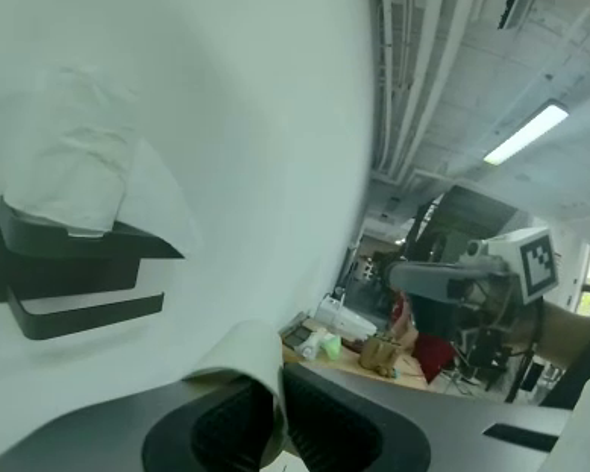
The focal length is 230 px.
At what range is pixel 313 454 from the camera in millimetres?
71

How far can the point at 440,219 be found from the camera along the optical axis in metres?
4.616

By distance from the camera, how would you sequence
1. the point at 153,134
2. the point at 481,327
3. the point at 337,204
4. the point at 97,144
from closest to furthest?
the point at 97,144, the point at 481,327, the point at 153,134, the point at 337,204

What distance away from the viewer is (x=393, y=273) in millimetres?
216

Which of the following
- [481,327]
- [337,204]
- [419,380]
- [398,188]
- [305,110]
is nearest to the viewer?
[481,327]

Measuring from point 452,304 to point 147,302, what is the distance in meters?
0.339

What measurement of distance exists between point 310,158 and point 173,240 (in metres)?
0.714

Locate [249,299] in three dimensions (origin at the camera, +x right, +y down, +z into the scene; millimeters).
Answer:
(-142, 201, 692)

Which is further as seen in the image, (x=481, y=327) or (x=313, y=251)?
(x=313, y=251)

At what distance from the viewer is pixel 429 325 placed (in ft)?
0.802

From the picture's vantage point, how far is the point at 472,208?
4.177m

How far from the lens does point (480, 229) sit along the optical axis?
416.5cm

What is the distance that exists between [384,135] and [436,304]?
3.421 metres

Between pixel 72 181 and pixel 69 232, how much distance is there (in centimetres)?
3.9

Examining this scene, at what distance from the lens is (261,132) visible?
1.607 ft

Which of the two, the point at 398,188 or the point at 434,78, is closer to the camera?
the point at 434,78

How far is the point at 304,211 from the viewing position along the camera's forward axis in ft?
3.222

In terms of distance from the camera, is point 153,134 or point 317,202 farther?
point 317,202

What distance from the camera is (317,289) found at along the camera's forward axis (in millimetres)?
2038

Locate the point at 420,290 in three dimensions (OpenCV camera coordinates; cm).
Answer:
(12.2, 5.1, 20.5)

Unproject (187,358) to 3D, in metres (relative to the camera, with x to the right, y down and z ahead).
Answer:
(-0.238, 0.274, 0.434)

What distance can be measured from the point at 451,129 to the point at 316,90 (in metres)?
3.094

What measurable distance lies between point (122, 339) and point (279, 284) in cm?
70.9
